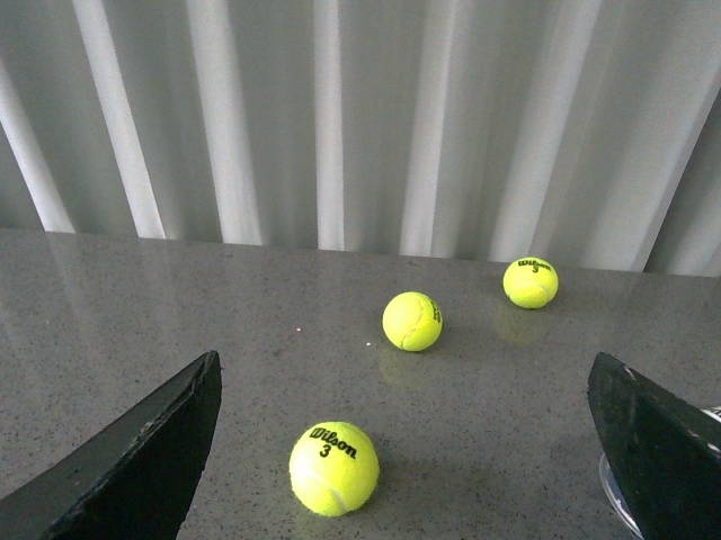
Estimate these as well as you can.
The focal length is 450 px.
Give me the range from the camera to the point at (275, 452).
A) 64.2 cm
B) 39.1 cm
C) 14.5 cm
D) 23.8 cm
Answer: B
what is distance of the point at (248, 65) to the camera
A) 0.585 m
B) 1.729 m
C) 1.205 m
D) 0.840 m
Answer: A
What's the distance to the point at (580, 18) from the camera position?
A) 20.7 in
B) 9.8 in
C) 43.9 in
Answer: A
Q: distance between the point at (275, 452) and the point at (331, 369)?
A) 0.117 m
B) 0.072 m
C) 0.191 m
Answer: A
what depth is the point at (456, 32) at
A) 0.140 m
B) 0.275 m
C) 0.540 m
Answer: C
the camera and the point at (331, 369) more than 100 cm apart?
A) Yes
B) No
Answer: B
